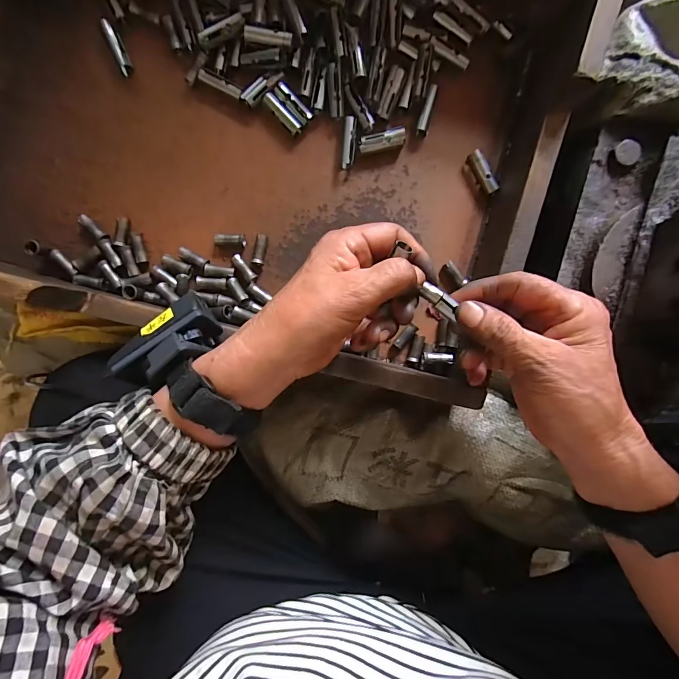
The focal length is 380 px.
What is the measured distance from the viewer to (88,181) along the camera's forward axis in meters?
0.32

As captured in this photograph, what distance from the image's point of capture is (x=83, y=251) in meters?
0.32

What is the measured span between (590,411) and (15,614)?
1.055 feet

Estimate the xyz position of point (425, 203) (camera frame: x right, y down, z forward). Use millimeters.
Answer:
(73, -115, 336)

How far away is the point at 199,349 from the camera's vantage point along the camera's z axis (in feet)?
0.80

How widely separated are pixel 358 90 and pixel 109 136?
8.21 inches

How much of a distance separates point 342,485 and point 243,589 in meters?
0.13

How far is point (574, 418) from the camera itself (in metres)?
0.21

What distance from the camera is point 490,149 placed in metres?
0.34

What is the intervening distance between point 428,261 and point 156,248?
0.23m

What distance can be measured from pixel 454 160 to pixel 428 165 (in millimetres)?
23

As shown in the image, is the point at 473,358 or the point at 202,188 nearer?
the point at 473,358

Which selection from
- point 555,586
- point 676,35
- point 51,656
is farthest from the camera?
point 555,586

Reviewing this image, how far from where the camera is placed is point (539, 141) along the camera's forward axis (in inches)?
11.14

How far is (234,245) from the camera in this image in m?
0.32

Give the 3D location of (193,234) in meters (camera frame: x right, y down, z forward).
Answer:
(-0.124, -0.088, 0.327)

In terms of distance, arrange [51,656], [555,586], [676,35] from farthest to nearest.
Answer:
[555,586]
[676,35]
[51,656]

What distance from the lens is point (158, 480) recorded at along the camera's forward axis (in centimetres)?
22.3

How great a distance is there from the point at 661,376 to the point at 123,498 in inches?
14.27

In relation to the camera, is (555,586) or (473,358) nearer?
(473,358)

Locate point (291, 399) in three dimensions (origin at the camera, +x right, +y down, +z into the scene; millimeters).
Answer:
(-44, 55, 343)

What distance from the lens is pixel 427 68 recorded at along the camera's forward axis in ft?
1.02

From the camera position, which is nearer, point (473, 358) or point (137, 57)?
point (473, 358)
